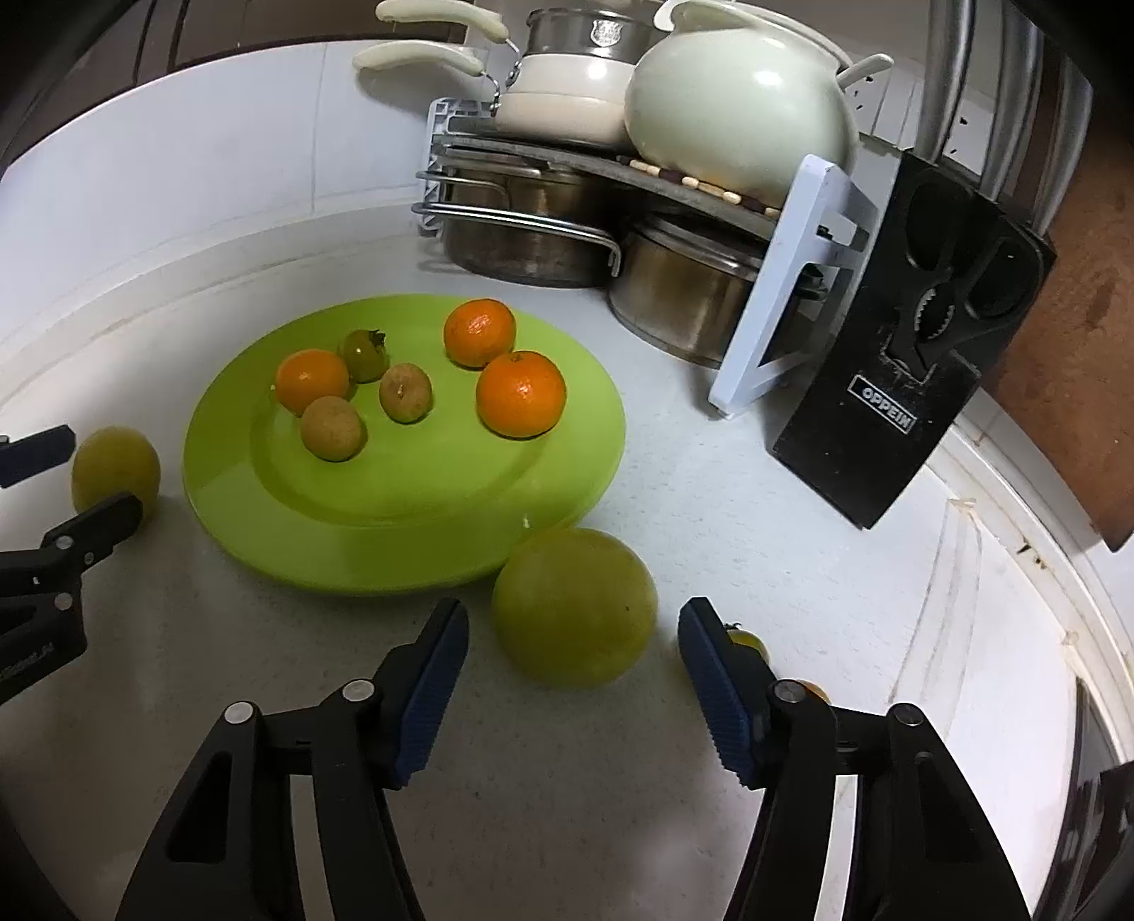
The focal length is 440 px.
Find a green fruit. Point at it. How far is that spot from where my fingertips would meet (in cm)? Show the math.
Where the fingertips would meet: at (577, 607), depth: about 12.9 cm
Green fruit: at (573, 596), depth: about 11.0 cm
Forward = object depth - fingertip depth = 11.0 - 12.9 = -1.9 cm
Right of the fingertips: about -0.1 cm
Down from the fingertips: about -0.9 cm
Total distance = sqrt(forward^2 + right^2 + down^2) = sqrt((-1.9)^2 + (-0.1)^2 + (-0.9)^2) = 2.1 cm
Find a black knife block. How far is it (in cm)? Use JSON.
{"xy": [919, 337], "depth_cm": 15.7}
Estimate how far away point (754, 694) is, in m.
0.074
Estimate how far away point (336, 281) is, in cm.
31.0
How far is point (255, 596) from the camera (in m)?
0.126
